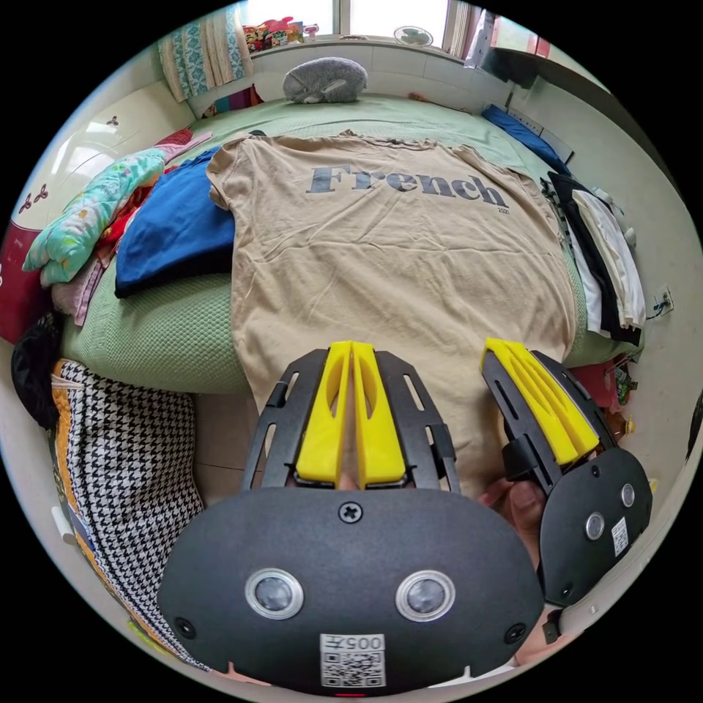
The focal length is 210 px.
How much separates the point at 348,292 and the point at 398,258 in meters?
0.086

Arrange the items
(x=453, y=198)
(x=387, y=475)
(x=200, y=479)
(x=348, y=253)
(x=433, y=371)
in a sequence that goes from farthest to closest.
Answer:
1. (x=200, y=479)
2. (x=453, y=198)
3. (x=348, y=253)
4. (x=433, y=371)
5. (x=387, y=475)

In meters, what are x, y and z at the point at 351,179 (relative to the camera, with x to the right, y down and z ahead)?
(-0.007, -0.337, 0.309)

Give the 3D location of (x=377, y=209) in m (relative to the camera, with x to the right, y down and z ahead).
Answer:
(0.037, -0.241, 0.291)

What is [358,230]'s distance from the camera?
10.88 inches

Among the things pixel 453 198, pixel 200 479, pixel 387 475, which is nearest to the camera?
pixel 387 475

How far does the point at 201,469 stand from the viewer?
631mm

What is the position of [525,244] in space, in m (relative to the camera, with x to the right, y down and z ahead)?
(0.320, -0.207, 0.274)

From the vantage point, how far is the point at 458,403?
21.7 centimetres

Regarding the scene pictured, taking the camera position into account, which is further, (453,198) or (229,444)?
(229,444)

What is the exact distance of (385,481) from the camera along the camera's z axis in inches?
2.48

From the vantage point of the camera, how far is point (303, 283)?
26.4 centimetres

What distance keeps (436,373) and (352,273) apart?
16.4 centimetres

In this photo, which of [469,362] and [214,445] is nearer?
[469,362]

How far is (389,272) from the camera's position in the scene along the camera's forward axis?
256mm

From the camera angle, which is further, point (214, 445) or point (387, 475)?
point (214, 445)

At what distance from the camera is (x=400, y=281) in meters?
0.253

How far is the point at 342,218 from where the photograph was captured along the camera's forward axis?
0.926ft

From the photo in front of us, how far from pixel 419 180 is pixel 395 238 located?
19.8cm

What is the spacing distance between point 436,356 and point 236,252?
308mm

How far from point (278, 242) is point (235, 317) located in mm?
132

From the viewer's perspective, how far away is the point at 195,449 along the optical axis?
0.648 meters

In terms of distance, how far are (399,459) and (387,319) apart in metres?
0.198
